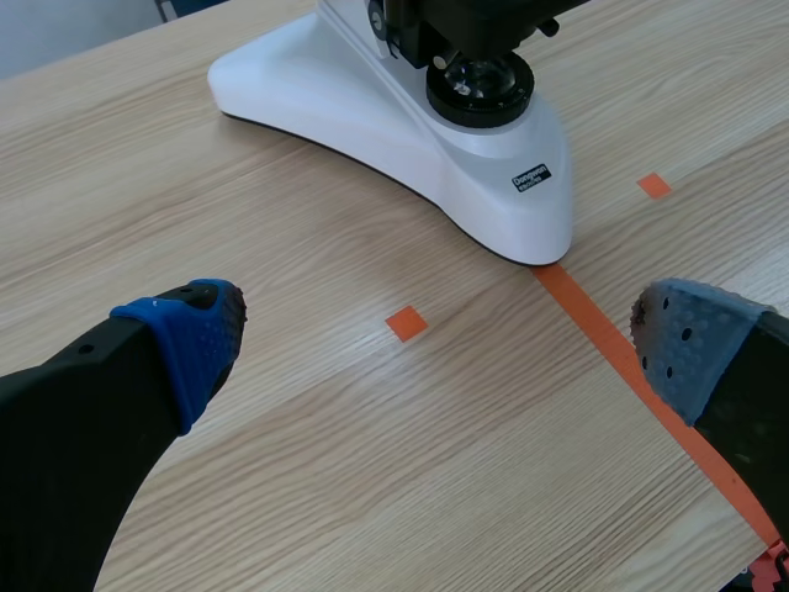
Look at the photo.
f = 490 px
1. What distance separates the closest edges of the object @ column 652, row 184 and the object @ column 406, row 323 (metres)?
0.196 metres.
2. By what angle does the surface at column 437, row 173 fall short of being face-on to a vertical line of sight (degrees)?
78°.
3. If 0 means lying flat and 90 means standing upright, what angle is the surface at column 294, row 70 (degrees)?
20°.
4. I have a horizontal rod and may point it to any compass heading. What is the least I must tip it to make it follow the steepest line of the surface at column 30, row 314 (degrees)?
0°.
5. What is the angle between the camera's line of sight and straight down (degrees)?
29°.
